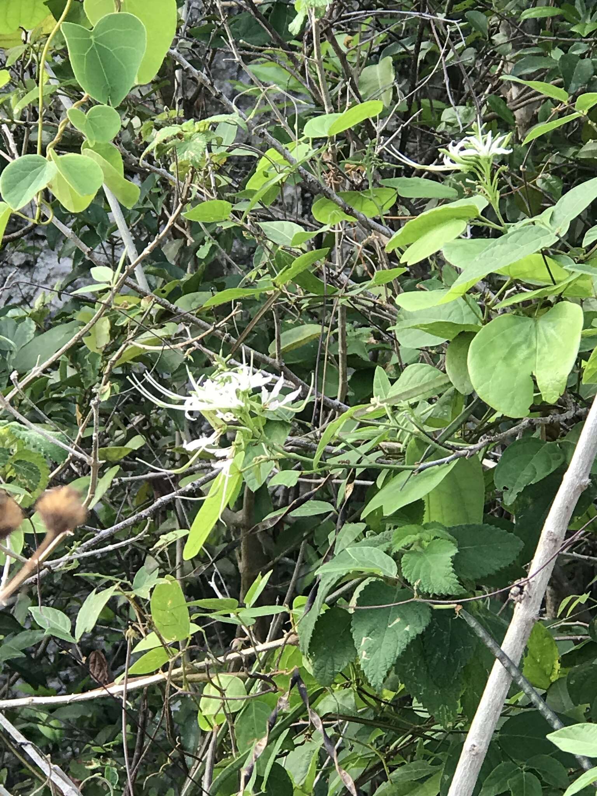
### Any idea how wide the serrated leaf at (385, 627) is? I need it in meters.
0.039 m

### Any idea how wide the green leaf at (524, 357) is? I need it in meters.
0.073 m

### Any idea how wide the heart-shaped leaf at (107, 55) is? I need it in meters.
0.049 m

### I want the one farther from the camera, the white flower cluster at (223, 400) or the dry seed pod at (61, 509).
the white flower cluster

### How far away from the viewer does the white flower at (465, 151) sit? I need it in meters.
0.765 m

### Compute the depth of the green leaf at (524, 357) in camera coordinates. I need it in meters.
0.671 m

